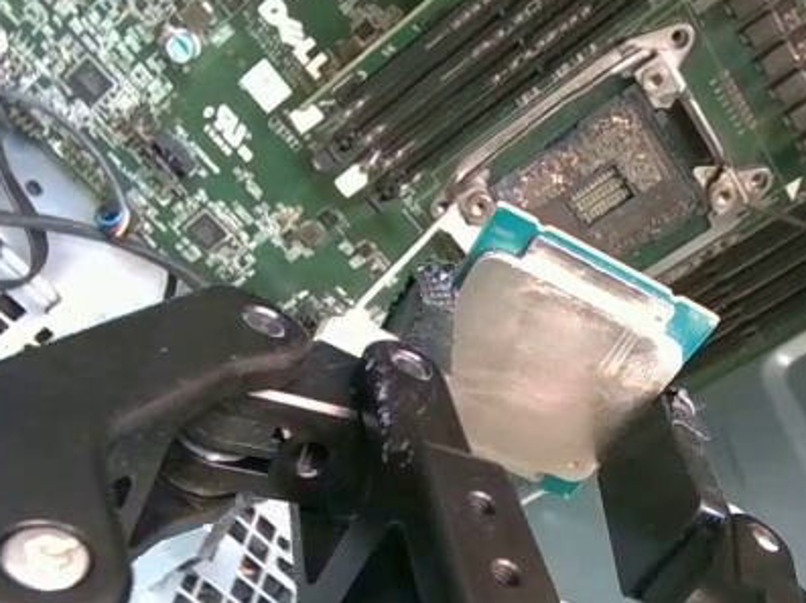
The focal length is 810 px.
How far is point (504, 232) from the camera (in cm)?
13.3
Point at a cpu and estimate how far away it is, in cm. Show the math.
Position in the image: (561, 366)
Edges: (454, 307), (640, 406)
Span in the image = sqrt((640 - 454)^2 + (406 - 307)^2) = 211 px
Physical span: about 3.9 cm
Depth = focal length * physical span / span in the image = 810 * 3.9 / 211 = 15.0 cm
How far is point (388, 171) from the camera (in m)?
0.271
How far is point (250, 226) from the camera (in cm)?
28.8
